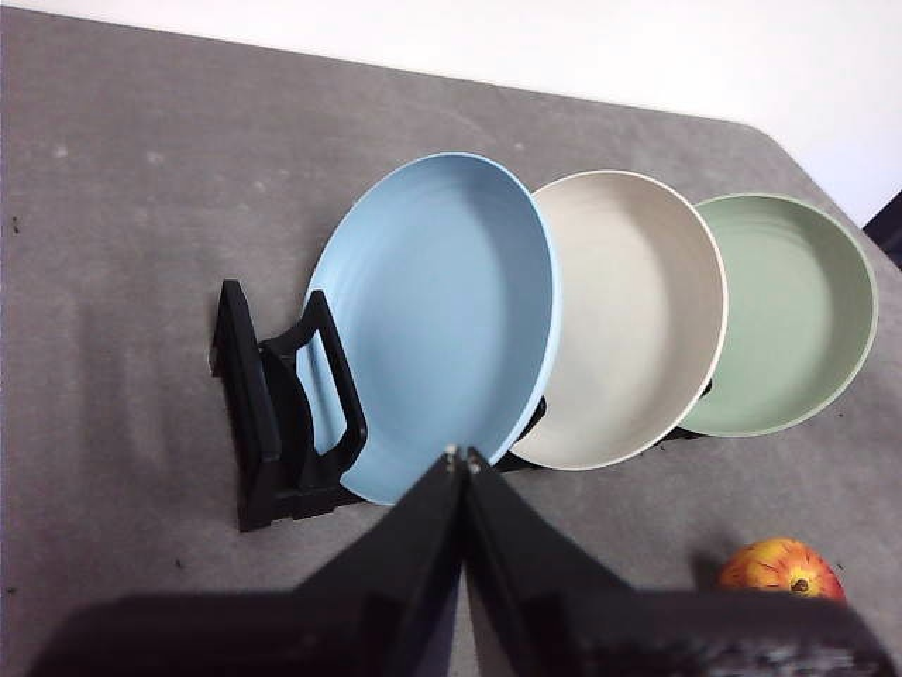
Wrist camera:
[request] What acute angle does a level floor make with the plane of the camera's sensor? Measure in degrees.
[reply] 45
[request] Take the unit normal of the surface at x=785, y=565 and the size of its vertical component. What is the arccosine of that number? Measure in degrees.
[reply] 31
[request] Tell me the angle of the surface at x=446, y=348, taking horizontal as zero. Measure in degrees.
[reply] 62
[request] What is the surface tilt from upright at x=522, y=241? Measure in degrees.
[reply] 3
